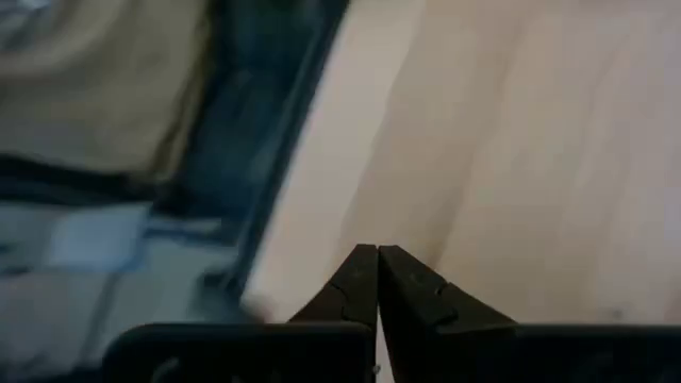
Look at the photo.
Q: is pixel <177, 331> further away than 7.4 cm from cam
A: No
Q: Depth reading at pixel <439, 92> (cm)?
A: 14.8 cm
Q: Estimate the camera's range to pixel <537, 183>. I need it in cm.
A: 12.2 cm
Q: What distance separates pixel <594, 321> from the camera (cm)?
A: 10.7 cm
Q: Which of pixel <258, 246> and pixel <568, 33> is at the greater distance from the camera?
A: Pixel <258, 246>
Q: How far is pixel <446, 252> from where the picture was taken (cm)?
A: 13.5 cm
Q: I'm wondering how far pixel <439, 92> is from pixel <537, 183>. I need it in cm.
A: 5.5 cm
